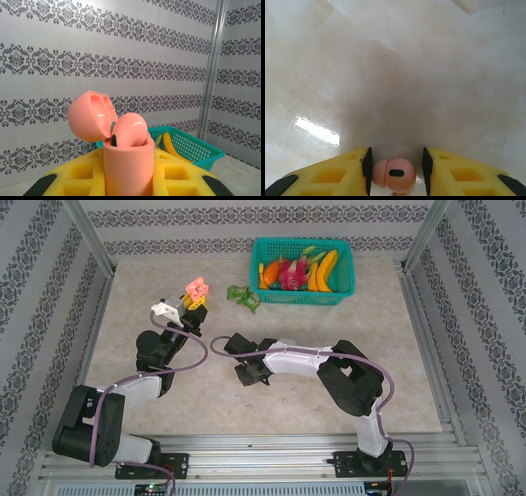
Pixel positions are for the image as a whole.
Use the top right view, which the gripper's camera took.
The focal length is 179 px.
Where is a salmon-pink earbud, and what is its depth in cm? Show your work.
Location: (394, 174)
Edge pixels: (372, 177), (415, 177)
Size in pixels = 415 - 372 = 43 px
Actual size ≈ 2.1 cm
Distance = focal length × actual size / size in pixels = 179 × 2.1 / 43 = 8.7 cm
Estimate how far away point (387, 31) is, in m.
0.084
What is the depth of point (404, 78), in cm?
8.7
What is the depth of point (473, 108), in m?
0.089
